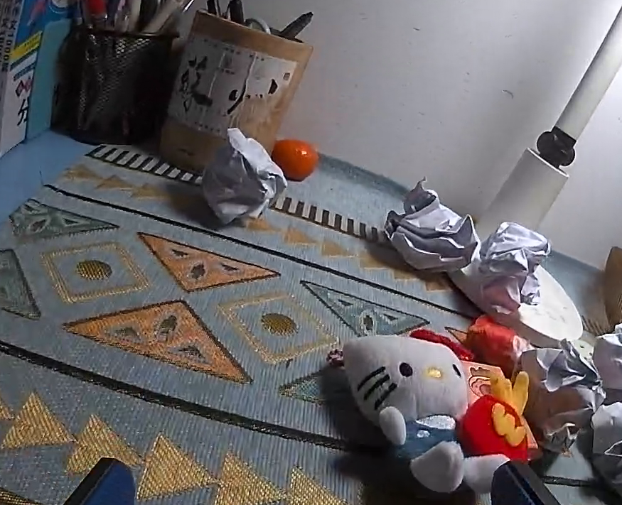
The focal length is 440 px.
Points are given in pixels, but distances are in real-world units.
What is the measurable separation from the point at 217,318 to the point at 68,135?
240 mm

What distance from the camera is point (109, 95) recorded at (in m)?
0.315

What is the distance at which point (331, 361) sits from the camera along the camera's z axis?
207mm

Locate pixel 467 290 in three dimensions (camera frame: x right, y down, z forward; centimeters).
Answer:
(11.6, 2.5, 30.9)

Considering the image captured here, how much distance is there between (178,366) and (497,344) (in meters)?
0.180

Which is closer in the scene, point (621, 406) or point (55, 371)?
point (55, 371)

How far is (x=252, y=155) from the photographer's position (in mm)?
264

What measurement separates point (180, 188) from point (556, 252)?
1.340 feet

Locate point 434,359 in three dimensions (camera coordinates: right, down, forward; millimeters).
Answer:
(53, 44, 176)

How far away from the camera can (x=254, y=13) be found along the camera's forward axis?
0.347 metres

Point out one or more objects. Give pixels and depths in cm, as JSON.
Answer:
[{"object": "cat plush", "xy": [402, 403], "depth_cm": 16.2}]

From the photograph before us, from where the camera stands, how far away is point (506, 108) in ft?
1.250

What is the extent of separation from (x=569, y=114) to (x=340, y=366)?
0.947 ft

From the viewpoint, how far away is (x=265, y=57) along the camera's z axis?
0.286 meters

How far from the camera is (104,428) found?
0.136 m

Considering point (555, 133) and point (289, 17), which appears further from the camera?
point (289, 17)

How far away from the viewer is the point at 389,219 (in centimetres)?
32.0

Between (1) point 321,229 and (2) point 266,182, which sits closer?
(2) point 266,182
